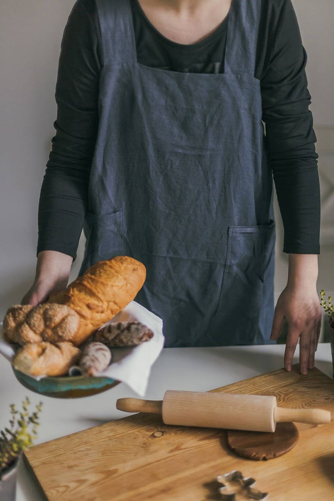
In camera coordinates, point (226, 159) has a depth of 187.6 cm.
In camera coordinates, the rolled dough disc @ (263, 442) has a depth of 149.9 cm.
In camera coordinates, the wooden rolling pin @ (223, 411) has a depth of 152.9 cm.
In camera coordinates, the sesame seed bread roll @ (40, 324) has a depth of 136.8 cm.
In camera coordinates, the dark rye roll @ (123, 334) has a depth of 138.8 cm.
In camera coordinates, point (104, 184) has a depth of 189.3 cm.
